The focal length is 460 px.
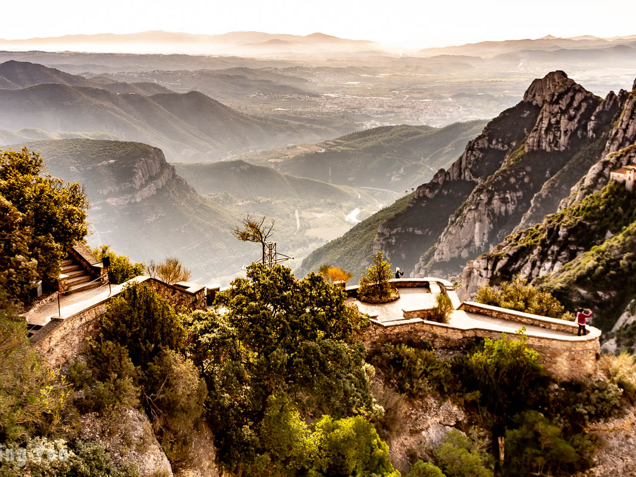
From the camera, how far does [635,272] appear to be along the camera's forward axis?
185 feet

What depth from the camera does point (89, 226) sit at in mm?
21562

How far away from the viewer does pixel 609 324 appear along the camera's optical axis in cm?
5323

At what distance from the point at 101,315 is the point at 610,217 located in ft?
244

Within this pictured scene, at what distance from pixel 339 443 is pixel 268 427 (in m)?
2.67

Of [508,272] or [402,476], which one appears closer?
[402,476]

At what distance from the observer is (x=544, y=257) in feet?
238

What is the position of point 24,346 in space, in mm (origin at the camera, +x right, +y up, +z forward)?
(-8542, -3147, 13169)

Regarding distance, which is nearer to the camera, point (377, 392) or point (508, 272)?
point (377, 392)

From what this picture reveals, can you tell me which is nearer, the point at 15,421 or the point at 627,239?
the point at 15,421

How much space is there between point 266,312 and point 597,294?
5229cm

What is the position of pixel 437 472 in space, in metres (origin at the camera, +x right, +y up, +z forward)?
(4.68, -9.17, 18.22)

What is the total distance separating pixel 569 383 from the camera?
2179cm

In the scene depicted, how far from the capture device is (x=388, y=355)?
878 inches

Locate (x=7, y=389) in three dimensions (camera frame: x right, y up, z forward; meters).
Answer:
(-8.10, -3.94, 11.80)

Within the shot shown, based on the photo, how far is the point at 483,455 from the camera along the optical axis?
19.8 metres

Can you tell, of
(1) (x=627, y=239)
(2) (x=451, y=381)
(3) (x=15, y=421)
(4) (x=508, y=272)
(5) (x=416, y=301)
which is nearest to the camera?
(3) (x=15, y=421)

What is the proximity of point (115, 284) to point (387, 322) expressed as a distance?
12944mm

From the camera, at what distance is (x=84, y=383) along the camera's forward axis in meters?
14.5

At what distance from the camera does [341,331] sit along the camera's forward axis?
1925 centimetres

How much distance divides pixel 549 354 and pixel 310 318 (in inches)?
468

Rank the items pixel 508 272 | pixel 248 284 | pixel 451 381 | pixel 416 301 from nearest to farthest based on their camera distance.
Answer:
pixel 248 284
pixel 451 381
pixel 416 301
pixel 508 272

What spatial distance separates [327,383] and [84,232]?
11.6m
